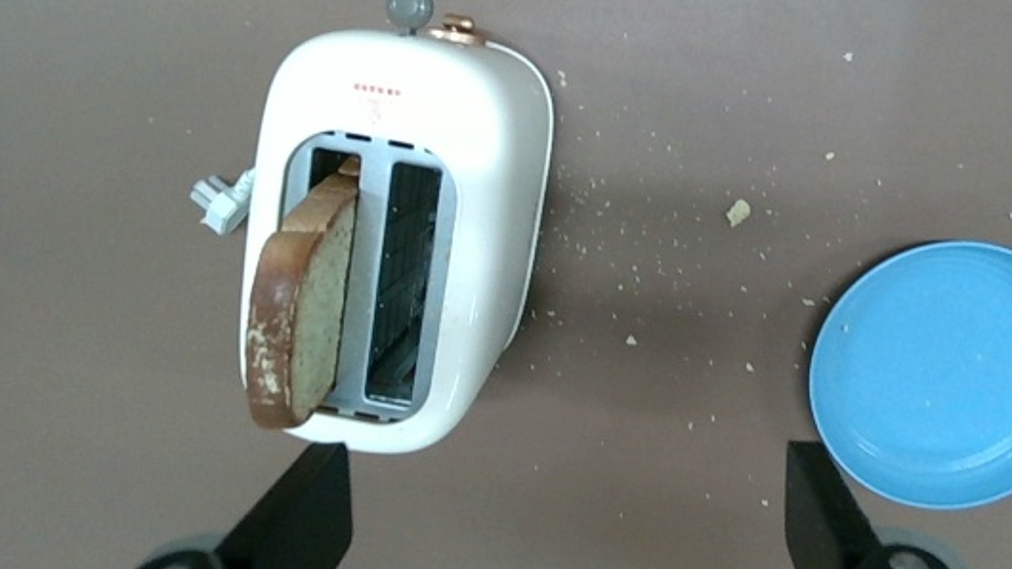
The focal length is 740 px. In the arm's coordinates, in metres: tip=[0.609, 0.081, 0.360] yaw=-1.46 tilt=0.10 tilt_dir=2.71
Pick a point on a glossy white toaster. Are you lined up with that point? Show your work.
Glossy white toaster: pixel (487, 209)
Where the gripper would land: (628, 177)
Offset right in the image ≈ -0.065 m
Offset up in the image ≈ 0.012 m (measured parallel to the ground, though from here the point appears below the landing spot)
Image right, in the arm's axes = (cos(yaw), sin(yaw)) = (cos(-1.46), sin(-1.46)) = (0.111, -0.994)
Image up, in the arm's axes = (-sin(yaw), cos(yaw)) = (0.994, 0.111)
Move = offset right * image right + offset up * image up = -0.065 * (0.111, -0.994) + 0.012 * (0.994, 0.111) = (0.005, 0.066) m
New position = tip + move = (0.609, 0.081) + (0.005, 0.066) = (0.614, 0.147) m
Distance to move = sqrt(0.005^2 + 0.066^2) = 0.066 m
Lined up (within 0.02 m)? 0.066 >= 0.02, so no
